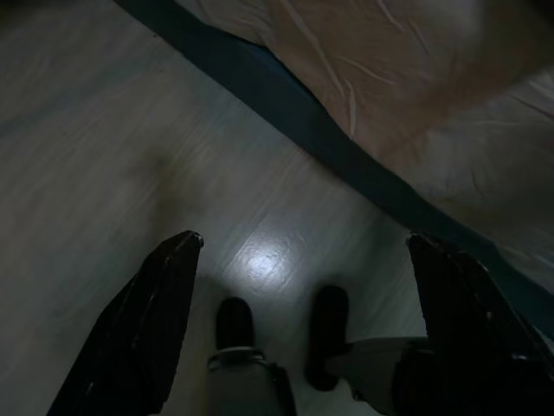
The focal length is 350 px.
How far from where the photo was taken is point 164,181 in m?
0.654

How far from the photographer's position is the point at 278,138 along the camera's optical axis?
69.7 centimetres

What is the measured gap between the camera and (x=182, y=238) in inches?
3.95

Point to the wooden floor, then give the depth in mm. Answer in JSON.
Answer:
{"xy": [131, 155], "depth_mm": 643}

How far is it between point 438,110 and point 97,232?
1.846 ft

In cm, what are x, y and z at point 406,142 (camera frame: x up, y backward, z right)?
(6.6, -35.9, 12.8)

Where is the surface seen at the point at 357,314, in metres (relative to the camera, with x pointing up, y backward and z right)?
(-0.200, -0.660, 0.143)

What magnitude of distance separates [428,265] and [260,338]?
0.582m

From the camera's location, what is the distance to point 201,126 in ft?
2.207

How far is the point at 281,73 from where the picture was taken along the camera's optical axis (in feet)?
1.626

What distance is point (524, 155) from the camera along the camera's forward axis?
0.932 feet

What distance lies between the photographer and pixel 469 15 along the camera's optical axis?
24.8cm

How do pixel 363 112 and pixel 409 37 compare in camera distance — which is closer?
pixel 409 37

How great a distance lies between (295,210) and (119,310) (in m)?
0.597

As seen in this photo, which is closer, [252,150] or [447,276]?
[447,276]

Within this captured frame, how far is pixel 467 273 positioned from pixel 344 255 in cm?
60.3

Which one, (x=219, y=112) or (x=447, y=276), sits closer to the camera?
(x=447, y=276)

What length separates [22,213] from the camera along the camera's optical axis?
0.605 metres
